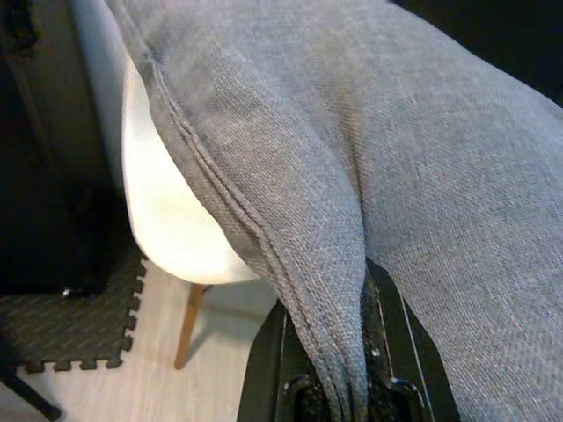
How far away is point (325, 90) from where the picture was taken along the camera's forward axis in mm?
132

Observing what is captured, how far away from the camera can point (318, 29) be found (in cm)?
14.9

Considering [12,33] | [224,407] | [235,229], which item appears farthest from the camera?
[224,407]

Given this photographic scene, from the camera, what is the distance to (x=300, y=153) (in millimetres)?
99

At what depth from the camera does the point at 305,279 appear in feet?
0.242

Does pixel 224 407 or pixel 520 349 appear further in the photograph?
pixel 224 407

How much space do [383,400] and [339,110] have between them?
94mm

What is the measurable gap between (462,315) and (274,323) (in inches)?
2.04

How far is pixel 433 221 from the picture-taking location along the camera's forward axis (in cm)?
10.7

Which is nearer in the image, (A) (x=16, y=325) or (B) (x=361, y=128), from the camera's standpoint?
(B) (x=361, y=128)

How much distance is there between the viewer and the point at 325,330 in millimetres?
69

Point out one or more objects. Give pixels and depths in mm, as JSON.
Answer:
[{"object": "black foam mat", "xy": [62, 344], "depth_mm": 800}]

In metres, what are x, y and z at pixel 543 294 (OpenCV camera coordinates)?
(0.067, 0.023, 0.094)

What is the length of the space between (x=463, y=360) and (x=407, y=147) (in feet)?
0.214

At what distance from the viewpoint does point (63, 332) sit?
0.814 m

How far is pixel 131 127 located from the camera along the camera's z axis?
2.250ft

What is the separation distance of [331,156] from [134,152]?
0.631m

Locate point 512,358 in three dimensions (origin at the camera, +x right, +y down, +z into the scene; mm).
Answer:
(53, 35, 84)
